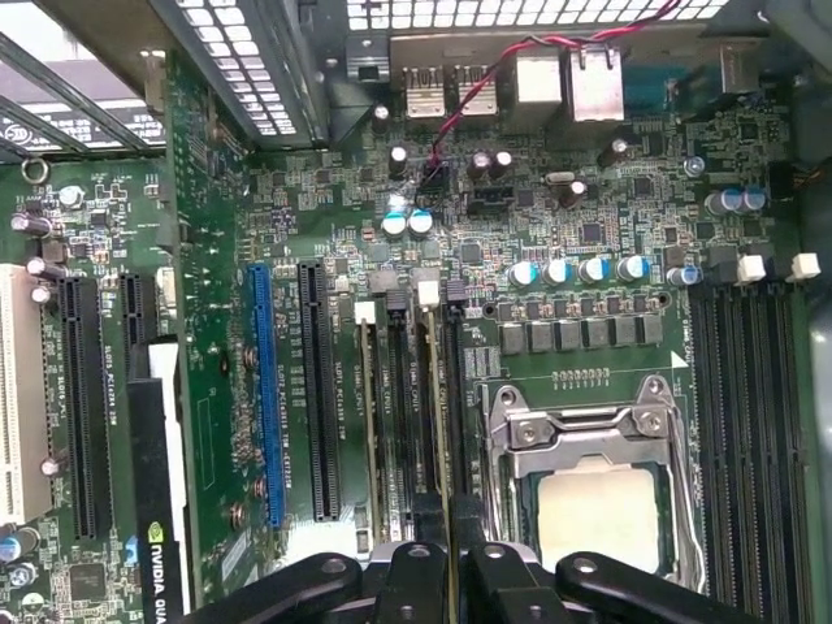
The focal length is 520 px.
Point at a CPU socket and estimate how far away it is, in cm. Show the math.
Position in the image: (592, 508)
Edges: (486, 495), (690, 481)
Apparent size = √((690 − 486)² + (495 − 481)²) = 204 px
True size ≈ 7.6 cm
Distance = focal length × true size ÷ apparent size = 520 × 7.6 ÷ 204 = 19.4 cm
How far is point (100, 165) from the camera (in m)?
0.183
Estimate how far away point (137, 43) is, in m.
0.113
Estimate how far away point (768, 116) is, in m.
0.197
